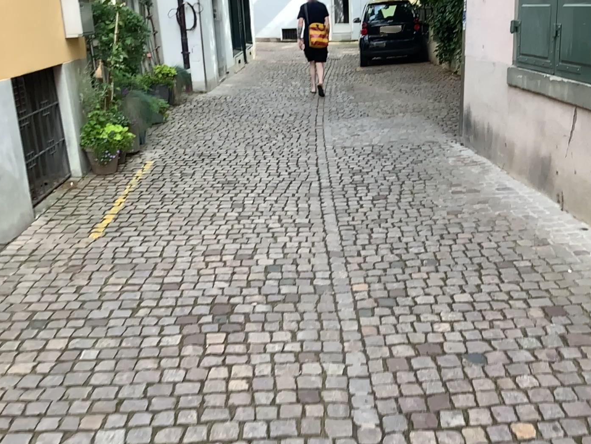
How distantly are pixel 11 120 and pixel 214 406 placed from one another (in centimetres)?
286

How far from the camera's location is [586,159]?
4.18m

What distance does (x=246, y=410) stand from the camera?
8.42 ft

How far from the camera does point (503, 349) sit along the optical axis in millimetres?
2868

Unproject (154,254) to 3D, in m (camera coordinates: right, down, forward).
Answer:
(-0.86, 0.20, 4.17)

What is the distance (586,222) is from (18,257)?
11.7ft

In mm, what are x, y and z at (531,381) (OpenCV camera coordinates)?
(925, 623, 2618)

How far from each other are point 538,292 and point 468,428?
123cm

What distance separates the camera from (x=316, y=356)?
2.94 m

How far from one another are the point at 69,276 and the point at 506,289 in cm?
240

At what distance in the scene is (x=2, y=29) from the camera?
4392 mm

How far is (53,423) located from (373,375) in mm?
1232

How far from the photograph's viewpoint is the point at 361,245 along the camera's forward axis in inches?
165

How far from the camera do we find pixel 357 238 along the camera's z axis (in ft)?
14.1

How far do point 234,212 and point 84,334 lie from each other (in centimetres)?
188

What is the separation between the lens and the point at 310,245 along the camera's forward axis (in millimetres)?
4228

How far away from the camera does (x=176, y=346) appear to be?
3052 mm

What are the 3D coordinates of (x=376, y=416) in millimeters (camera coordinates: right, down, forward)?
(300, 715, 2497)
